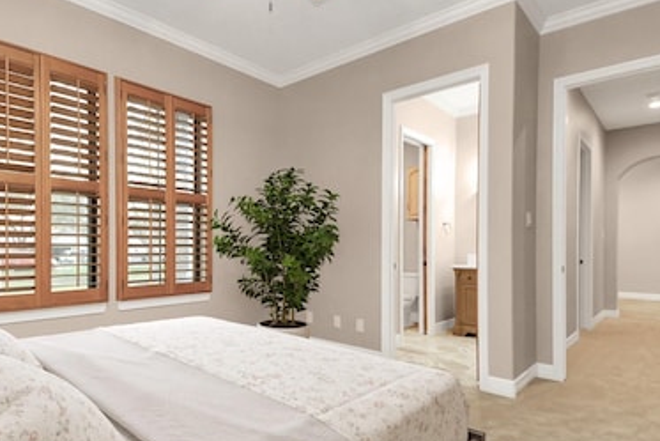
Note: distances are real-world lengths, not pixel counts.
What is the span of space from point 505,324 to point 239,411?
2.62 meters

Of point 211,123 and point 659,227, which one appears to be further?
point 659,227

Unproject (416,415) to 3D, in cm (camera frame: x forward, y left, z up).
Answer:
(145, -27, -62)

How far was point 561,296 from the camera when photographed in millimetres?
3760

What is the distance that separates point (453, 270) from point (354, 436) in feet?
15.2

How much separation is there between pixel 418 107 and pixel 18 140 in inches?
157

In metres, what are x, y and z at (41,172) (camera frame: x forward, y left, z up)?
(2.89, 1.96, 0.32)

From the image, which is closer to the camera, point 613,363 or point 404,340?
point 613,363

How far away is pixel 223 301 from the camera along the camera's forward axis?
4200mm

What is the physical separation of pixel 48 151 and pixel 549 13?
3855 millimetres

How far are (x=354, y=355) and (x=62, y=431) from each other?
130 centimetres

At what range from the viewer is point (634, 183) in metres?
9.31

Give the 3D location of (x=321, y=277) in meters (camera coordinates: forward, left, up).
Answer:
(4.56, 0.12, -0.58)

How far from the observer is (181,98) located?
393 centimetres

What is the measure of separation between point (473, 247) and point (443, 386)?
4527 mm

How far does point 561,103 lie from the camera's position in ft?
12.7

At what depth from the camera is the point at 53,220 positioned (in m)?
2.98

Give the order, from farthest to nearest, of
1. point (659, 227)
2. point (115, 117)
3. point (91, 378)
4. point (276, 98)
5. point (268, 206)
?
point (659, 227) → point (276, 98) → point (268, 206) → point (115, 117) → point (91, 378)

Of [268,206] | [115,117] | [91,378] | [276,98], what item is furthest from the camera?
[276,98]

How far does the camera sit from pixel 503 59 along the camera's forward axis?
11.4 feet

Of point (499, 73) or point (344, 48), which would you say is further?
point (344, 48)

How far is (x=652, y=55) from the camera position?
3.53 meters

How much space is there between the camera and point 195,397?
1327mm
